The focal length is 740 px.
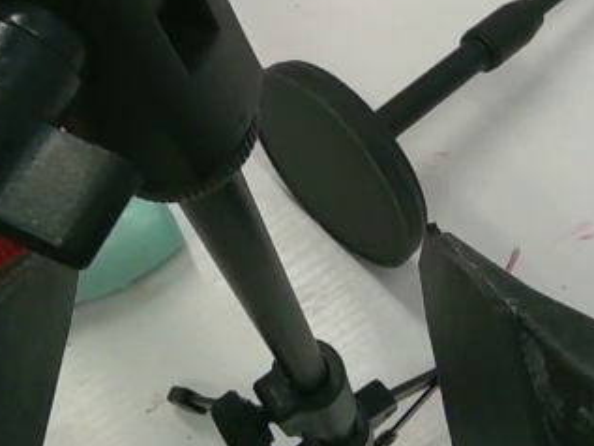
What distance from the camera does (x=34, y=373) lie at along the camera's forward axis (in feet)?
0.41

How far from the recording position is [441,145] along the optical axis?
0.41 meters

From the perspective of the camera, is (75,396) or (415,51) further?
(415,51)

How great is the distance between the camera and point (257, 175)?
1.361ft

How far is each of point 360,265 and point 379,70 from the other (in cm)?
12.4

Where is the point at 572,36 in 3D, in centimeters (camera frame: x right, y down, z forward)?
(16.0, -10.8, 42.2)

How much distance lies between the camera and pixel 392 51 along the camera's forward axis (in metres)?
0.44

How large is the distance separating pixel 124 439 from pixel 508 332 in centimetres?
30.0

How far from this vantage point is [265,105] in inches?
13.74

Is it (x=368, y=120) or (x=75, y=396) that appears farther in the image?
(x=75, y=396)

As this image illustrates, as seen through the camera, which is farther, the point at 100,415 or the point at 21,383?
the point at 100,415

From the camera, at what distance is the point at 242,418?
23.2 cm

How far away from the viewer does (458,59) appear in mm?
366

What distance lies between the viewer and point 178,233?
381mm

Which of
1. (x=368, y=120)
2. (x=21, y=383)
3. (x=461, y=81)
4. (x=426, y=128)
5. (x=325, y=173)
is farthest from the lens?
(x=426, y=128)

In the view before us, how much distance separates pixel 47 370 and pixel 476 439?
74mm

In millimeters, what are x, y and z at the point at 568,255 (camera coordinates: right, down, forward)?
(133, 16, 367)

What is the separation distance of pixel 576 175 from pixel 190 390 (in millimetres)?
225

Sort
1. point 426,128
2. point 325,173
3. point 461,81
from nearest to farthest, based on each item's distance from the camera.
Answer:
point 325,173
point 461,81
point 426,128

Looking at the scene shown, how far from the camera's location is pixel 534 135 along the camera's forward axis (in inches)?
15.70

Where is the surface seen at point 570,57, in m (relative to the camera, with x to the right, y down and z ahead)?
(0.156, -0.095, 0.417)

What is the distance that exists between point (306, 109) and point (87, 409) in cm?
18.6

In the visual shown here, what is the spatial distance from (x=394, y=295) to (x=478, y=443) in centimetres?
25.8
